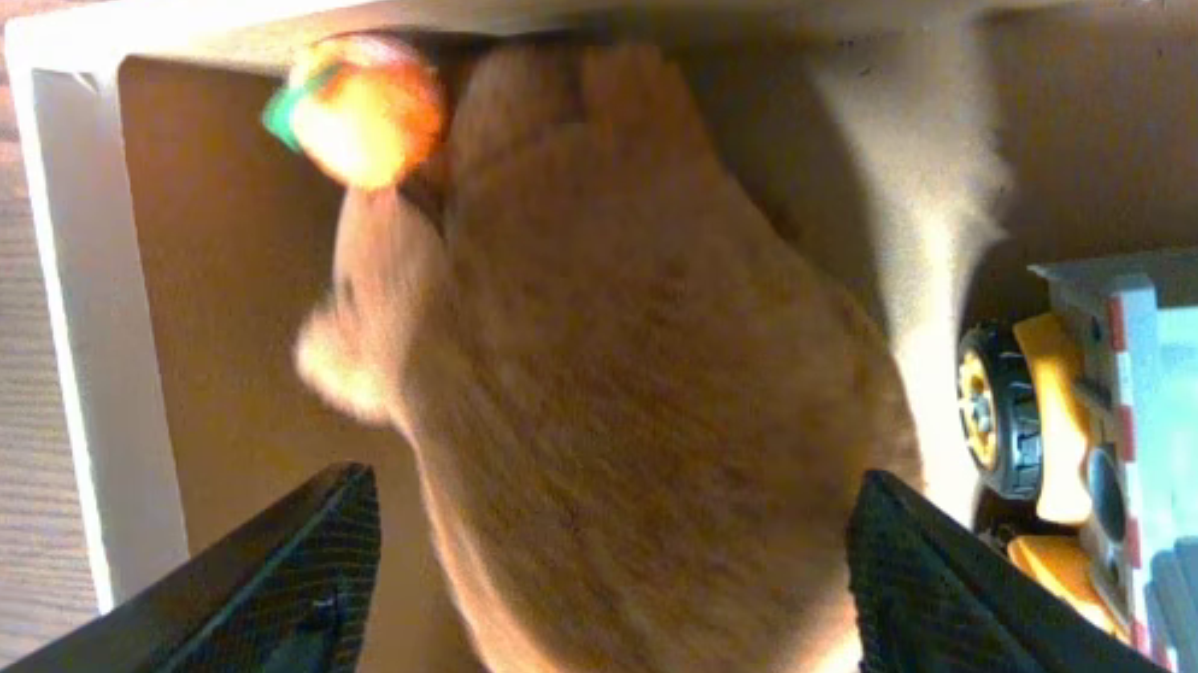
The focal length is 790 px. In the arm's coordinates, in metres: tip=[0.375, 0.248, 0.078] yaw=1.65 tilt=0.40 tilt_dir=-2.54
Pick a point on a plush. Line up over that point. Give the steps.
Plush: pixel (630, 379)
Spot straight below the gripper: (621, 495)
Offset right in the image ≈ 0.000 m
Offset up in the image ≈ 0.014 m
Image right, in the arm's axes = (cos(yaw), sin(yaw)) = (cos(1.65), sin(1.65)) = (-0.079, 0.997)
Image up, in the arm's axes = (-sin(yaw), cos(yaw)) = (-0.997, -0.079)
Move = offset right × image right + offset up × image up = 0.000 × (-0.079, 0.997) + 0.014 × (-0.997, -0.079) = (-0.014, -0.001) m
Target = tip + move = (0.375, 0.248) + (-0.014, -0.001) = (0.361, 0.247) m
Length of the move = √((-0.014)² + (-0.001)²) = 0.014 m
Lined up to begin with (within 0.02 m)? 0.014 < 0.02, so yes
